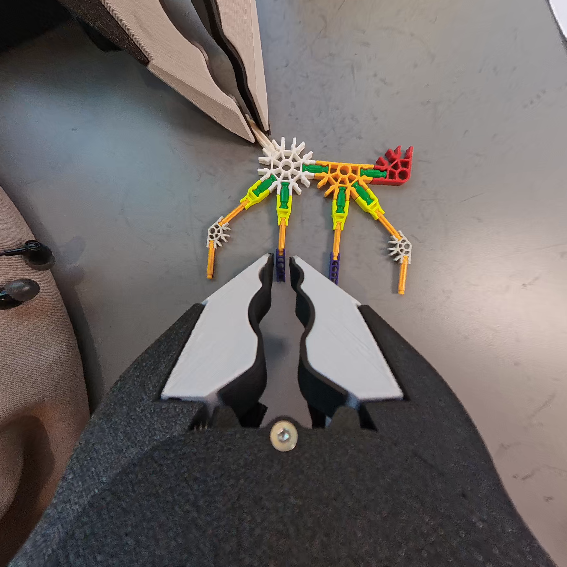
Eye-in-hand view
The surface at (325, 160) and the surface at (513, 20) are 15.3 centimetres apart.
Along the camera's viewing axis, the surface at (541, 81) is 15.8 centimetres out.
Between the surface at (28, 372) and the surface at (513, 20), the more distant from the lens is the surface at (513, 20).
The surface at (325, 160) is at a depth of 16.1 centimetres.
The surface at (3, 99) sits 16.2 centimetres from the camera.
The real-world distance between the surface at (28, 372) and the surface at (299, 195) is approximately 18.8 centimetres.
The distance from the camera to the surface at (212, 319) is 8.8 centimetres.
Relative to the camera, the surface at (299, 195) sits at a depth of 16.1 centimetres.
